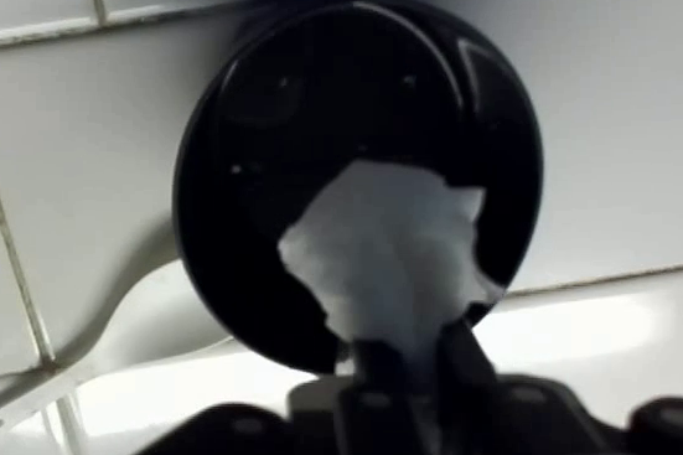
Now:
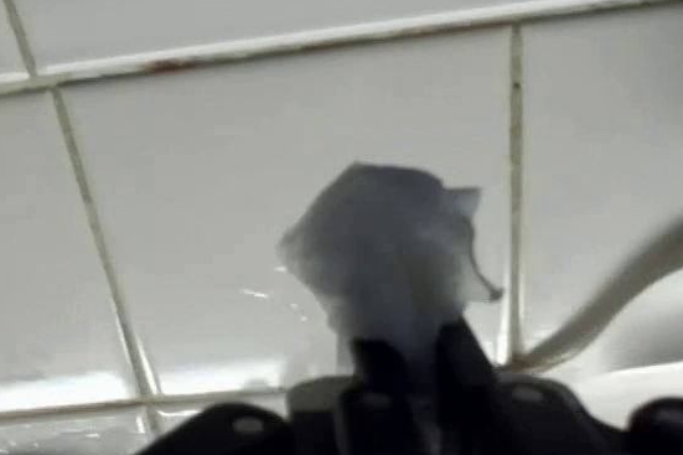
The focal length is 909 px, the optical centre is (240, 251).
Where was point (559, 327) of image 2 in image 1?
[76, 328]
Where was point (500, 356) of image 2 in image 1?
[34, 357]
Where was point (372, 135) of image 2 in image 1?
out of view
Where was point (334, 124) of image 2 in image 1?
out of view
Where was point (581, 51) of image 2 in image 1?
[17, 79]
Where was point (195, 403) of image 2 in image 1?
out of view
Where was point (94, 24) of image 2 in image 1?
out of view
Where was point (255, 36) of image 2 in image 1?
out of view
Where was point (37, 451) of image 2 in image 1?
out of view
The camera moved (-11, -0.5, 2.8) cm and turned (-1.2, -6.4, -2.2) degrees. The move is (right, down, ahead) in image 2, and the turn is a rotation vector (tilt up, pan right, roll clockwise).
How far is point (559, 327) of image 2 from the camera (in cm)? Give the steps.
In image 1: (76, 328)
Lens distortion: small
Without the rotation = (76, 328) rotated by (1.2, 6.4, 2.2) degrees = (177, 304)
Shift in x = 177 − 559 = -382 px
Pixels from centre = 177 − 240 = -63 px
Depth = (focal length × move right − pixels from centre × move ahead) / shift = (909 × (-11) − (-63) × 2.8) / (-382) = (-9999 − (-176.4)) / (-382) = -9822.6 / (-382) = 25.7 cm
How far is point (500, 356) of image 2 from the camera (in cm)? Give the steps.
In image 1: (34, 357)
Lens distortion: small
Without the rotation = (34, 357) rotated by (1.2, 6.4, 2.2) degrees = (135, 330)
Shift in x = 135 − 500 = -365 px
Pixels from centre = 135 − 240 = -105 px
Depth = (focal length × move right − pixels from centre × move ahead) / shift = (909 × (-11) − (-105) × 2.8) / (-365) = (-9999 − (-294)) / (-365) = -9705 / (-365) = 26.6 cm
